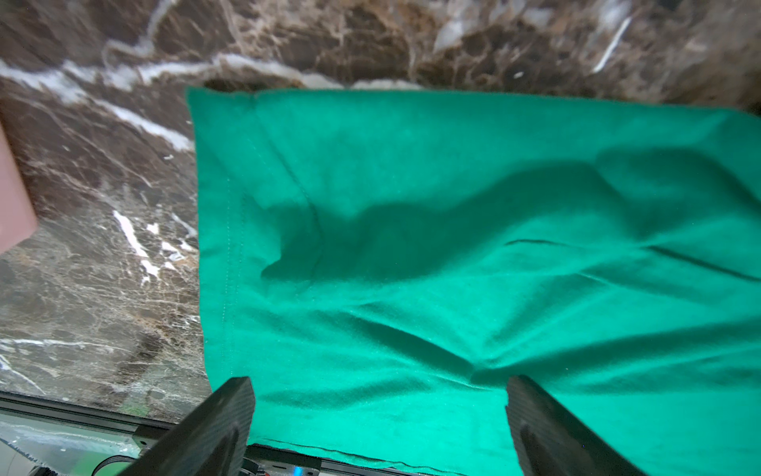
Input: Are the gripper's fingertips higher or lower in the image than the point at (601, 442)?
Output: Higher.
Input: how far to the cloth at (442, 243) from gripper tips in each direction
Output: 1.0 inches right, 1.6 inches up, 1.0 inches forward.
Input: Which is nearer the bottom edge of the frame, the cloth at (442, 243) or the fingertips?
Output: The fingertips.
